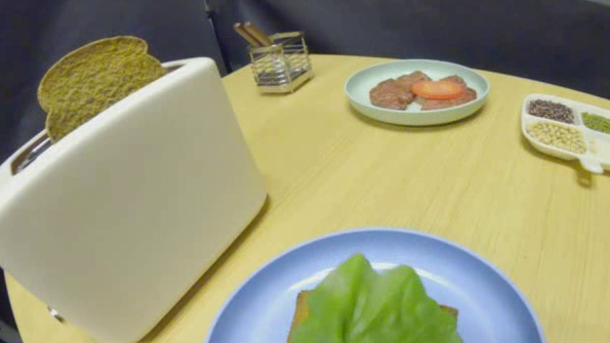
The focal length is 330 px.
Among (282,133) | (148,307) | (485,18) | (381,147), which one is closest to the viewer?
(148,307)

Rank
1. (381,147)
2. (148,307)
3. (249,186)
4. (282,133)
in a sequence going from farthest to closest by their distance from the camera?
(282,133) → (381,147) → (249,186) → (148,307)

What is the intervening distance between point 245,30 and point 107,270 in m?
0.385

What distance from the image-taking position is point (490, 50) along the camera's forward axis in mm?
545

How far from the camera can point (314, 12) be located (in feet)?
2.322

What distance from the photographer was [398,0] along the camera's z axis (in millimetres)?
590

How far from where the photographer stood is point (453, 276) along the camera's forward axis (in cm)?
18.1

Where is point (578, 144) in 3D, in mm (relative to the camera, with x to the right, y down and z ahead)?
(288, -45, 264)

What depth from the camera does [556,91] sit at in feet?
1.301

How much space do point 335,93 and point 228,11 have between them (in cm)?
57.8

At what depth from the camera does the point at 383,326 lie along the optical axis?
0.137 meters

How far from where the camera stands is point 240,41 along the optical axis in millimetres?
873

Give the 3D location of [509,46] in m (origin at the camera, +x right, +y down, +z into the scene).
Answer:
(0.379, -0.301, 0.515)

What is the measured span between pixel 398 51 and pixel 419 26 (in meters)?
0.087

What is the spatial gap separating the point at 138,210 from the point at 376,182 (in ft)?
0.677

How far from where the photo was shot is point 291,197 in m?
0.304

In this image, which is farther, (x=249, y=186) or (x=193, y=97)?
(x=249, y=186)

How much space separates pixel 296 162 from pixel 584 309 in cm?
30.9

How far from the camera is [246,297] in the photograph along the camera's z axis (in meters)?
0.183

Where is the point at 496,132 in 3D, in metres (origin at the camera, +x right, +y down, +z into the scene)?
(0.220, -0.059, 0.339)

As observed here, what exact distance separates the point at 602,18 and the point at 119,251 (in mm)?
767

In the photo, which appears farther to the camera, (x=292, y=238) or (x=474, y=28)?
(x=474, y=28)

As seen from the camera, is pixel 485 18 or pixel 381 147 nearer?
pixel 381 147
